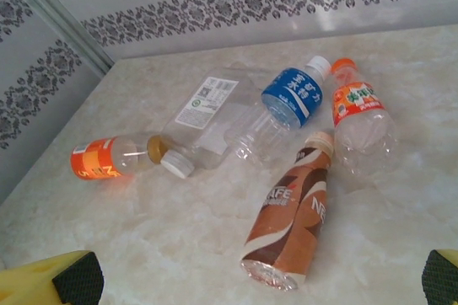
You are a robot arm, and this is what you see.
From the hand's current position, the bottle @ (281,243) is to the right.
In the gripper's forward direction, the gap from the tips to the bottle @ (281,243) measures 0.138 meters.
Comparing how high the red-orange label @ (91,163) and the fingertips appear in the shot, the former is higher.
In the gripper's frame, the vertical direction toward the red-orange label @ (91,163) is down.
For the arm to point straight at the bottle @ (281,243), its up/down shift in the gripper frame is 0.120 meters down.
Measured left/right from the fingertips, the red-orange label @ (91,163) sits 0.240 meters left.
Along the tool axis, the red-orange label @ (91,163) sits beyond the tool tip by 0.339 meters.
